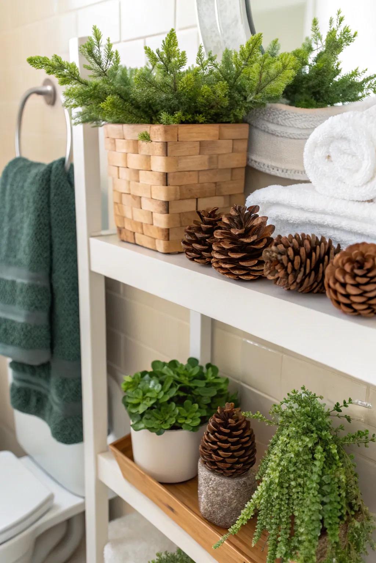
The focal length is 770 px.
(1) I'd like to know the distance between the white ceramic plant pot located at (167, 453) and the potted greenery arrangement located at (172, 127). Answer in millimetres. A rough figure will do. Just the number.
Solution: 473
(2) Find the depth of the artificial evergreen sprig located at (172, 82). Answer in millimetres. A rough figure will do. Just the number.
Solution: 909
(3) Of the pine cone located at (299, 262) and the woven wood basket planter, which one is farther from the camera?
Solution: woven wood basket planter
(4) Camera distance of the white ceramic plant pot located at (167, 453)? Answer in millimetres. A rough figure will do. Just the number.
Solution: 1113
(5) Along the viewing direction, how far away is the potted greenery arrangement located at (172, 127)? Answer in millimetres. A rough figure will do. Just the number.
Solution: 934
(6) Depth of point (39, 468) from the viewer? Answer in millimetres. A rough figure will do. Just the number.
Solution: 1648
